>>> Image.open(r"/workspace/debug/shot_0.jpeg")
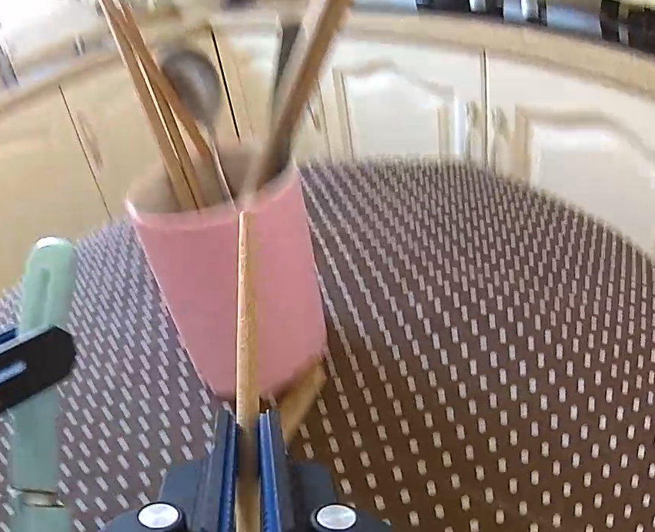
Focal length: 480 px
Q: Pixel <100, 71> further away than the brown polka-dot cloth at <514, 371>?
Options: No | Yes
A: Yes
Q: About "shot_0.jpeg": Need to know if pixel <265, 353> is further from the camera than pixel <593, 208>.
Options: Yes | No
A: No
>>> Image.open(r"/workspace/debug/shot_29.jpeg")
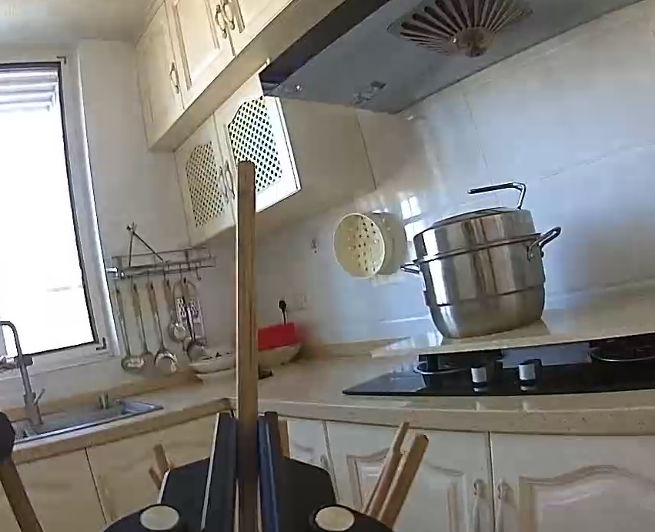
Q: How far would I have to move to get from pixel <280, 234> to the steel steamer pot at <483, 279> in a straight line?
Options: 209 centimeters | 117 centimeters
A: 117 centimeters
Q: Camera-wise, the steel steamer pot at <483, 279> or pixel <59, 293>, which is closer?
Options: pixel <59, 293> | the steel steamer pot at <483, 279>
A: the steel steamer pot at <483, 279>
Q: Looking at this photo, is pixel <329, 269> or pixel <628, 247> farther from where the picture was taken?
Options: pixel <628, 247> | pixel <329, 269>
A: pixel <329, 269>
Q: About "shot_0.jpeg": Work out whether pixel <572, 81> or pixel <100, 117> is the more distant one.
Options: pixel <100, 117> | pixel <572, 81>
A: pixel <100, 117>
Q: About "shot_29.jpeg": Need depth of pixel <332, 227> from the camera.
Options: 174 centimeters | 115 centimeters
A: 174 centimeters
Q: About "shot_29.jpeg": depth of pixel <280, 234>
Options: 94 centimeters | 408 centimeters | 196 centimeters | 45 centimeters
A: 196 centimeters
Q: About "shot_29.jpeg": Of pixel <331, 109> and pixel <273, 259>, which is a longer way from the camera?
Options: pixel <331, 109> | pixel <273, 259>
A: pixel <273, 259>
